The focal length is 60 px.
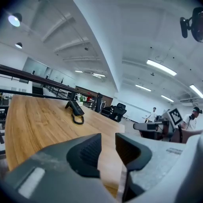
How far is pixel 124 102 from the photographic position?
510.2 centimetres

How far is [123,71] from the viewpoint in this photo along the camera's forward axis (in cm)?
401.5

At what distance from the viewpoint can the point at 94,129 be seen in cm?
44.6

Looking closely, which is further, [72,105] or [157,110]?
[157,110]

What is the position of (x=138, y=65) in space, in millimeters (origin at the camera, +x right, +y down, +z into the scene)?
(2036, -2009, 2671)

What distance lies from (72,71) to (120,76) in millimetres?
5274

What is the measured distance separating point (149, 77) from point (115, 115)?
3.588m

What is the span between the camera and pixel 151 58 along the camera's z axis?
192.8 centimetres

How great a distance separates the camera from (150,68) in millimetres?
2449

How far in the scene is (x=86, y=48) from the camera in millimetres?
2188

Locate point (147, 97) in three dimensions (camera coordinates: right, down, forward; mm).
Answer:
(4109, -395, 4544)

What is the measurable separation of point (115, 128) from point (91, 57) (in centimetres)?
471.6

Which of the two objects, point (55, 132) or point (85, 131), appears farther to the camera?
point (85, 131)

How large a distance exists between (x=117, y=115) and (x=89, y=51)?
415.4cm

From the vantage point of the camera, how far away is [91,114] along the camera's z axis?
30.54 inches

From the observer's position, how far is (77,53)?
3.726 metres

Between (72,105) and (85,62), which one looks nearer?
(72,105)
